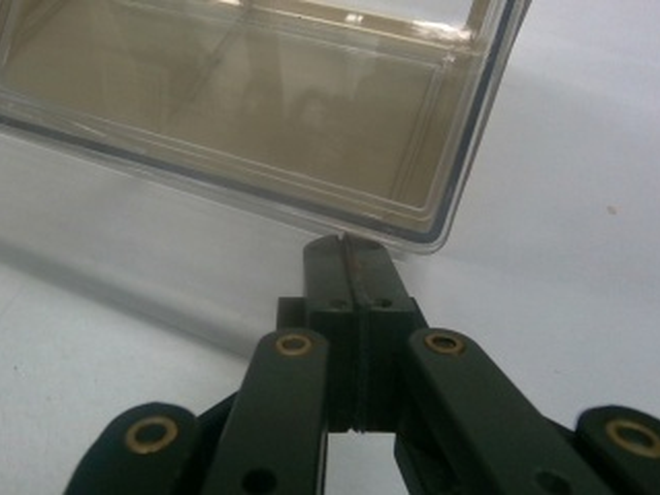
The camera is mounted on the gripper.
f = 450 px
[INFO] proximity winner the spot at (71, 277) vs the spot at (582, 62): The spot at (71, 277)
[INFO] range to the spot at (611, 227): 193 millimetres
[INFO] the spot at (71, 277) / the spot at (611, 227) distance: 224 millimetres
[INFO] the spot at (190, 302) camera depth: 173 millimetres
